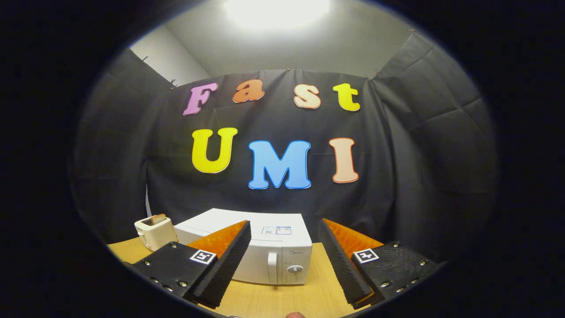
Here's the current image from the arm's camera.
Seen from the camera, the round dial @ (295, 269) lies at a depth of 27.7 cm.
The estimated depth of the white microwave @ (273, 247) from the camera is 28.3 cm.
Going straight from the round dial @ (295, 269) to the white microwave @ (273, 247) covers 10.2 cm.
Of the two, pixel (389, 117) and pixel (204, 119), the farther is pixel (204, 119).
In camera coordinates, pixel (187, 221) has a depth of 35.5 cm.
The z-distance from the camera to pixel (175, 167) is 75.7 cm.
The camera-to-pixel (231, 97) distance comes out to 86.0 cm.
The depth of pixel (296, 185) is 76.4 cm.
